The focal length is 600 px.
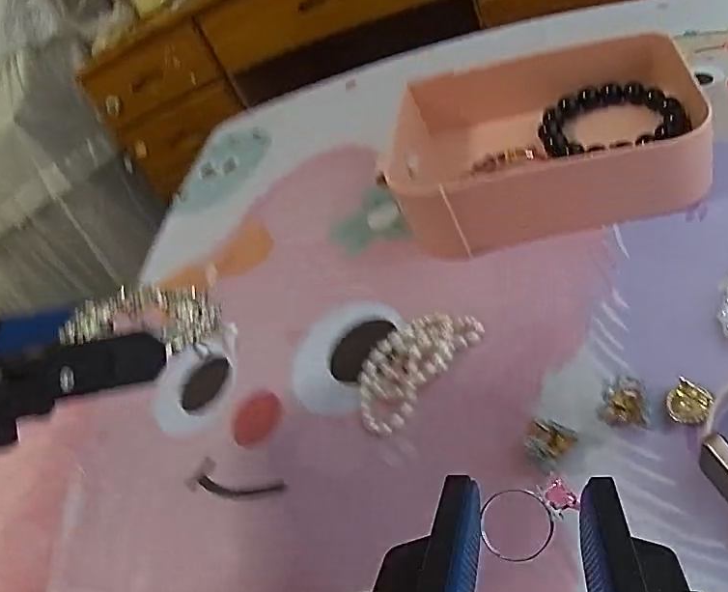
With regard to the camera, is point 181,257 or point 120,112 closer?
point 181,257

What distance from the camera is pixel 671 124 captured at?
30.5 centimetres

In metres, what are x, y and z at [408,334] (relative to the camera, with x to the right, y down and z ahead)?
(0.023, 0.020, 0.303)

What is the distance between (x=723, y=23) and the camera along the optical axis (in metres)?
0.382

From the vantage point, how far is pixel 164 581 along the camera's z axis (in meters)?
0.281

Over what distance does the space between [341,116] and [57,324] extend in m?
0.335

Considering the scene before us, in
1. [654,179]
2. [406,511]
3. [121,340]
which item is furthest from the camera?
[654,179]

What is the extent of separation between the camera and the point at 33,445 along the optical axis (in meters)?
0.451

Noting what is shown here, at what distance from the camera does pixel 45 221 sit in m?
1.358

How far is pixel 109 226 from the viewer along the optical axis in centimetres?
137.5

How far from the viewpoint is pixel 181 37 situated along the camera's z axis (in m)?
1.059

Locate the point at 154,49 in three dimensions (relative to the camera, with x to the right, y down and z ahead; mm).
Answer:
(-453, -494, 1087)

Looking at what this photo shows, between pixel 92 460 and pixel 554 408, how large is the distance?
0.313 metres

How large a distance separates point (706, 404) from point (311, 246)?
0.885ft

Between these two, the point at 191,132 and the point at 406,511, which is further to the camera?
the point at 191,132

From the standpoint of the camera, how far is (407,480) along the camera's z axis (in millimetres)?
252

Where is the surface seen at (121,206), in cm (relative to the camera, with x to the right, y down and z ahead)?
(-62.1, -22.9, 139.5)

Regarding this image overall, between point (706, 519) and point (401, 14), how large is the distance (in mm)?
971

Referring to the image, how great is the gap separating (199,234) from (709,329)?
1.300 ft

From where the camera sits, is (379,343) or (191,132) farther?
(191,132)

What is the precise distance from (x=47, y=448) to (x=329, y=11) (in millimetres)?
844

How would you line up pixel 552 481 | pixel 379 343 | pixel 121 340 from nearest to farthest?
pixel 121 340 < pixel 552 481 < pixel 379 343

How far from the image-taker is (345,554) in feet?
0.796
